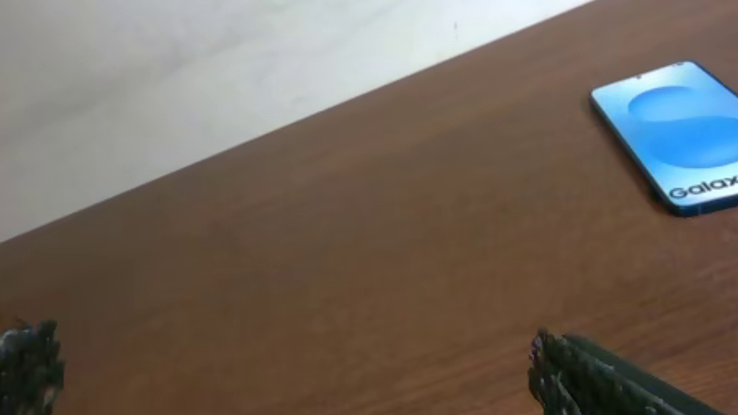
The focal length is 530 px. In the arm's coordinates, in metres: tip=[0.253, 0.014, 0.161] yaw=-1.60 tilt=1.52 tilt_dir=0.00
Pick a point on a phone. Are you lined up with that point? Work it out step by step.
Phone: at (720, 160)
Spot straight below the gripper: below the image
Offset right in the image ≈ 0.195 m
Offset up in the image ≈ 0.208 m
Image right, in the arm's axes = (cos(yaw), sin(yaw)) = (cos(-1.60), sin(-1.60)) = (-0.029, -1.000)
Image up, in the arm's axes = (-sin(yaw), cos(yaw)) = (1.000, -0.029)
Move = offset right × image right + offset up × image up = 0.195 × (-0.029, -1.000) + 0.208 × (1.000, -0.029) = (0.202, -0.201) m
Target = tip + move = (0.253, 0.014) + (0.202, -0.201) = (0.455, -0.187) m
Length of the move = √(0.202² + (-0.201)²) = 0.285 m
Lined up (within 0.02 m)? 0.285 ≥ 0.02, so no
